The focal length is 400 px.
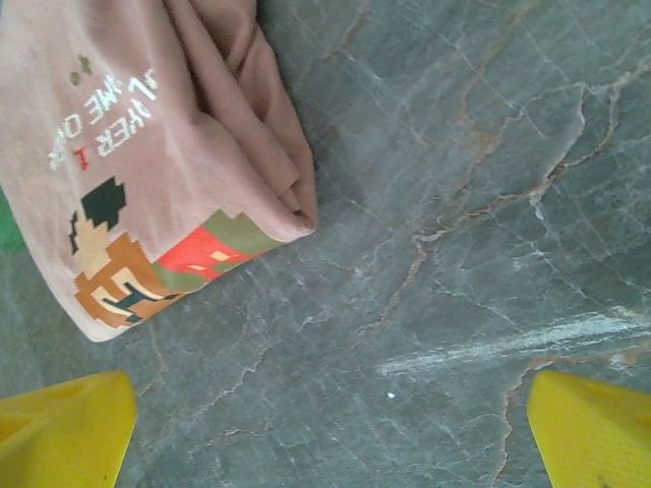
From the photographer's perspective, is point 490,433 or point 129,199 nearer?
point 490,433

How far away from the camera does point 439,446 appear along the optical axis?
0.19 meters

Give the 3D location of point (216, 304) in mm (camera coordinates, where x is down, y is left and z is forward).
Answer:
(40, 71, 248)

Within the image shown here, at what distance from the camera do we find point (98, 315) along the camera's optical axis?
0.853 ft

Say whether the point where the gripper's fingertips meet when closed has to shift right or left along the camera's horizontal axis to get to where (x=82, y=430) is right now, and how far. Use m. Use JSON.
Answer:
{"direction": "left", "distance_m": 0.048}

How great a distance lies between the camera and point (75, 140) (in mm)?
226

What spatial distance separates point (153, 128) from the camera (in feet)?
0.64

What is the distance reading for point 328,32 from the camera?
168 mm

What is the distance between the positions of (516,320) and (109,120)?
0.731 ft

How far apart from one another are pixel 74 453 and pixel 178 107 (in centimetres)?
12.5

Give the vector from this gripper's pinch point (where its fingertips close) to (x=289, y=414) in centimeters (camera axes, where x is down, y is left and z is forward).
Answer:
(6.9, 2.5, 14.4)

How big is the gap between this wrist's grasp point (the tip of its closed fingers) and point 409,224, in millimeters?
93

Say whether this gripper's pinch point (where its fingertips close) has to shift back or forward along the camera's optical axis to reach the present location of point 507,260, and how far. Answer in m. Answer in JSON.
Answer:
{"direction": "forward", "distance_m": 0.059}

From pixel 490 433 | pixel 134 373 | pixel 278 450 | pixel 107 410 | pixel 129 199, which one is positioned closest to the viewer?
pixel 107 410

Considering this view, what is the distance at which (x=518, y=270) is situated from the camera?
0.15 metres

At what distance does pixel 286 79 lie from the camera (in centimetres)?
18.5

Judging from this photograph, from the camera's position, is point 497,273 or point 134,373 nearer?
point 497,273

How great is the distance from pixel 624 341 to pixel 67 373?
0.46 metres

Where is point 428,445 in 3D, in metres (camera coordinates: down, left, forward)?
(0.099, -0.048, 0.191)

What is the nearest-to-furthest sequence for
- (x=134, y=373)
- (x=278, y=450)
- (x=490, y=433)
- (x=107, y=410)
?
(x=107, y=410)
(x=490, y=433)
(x=278, y=450)
(x=134, y=373)

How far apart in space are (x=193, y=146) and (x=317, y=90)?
0.199 ft

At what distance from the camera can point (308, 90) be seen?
18.0 cm

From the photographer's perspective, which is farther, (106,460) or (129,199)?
(129,199)

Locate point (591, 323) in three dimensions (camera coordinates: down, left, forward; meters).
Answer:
(0.030, -0.094, 0.142)

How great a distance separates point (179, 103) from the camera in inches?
6.15

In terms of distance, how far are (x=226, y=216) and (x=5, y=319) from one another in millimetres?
448

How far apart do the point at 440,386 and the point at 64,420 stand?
150 mm
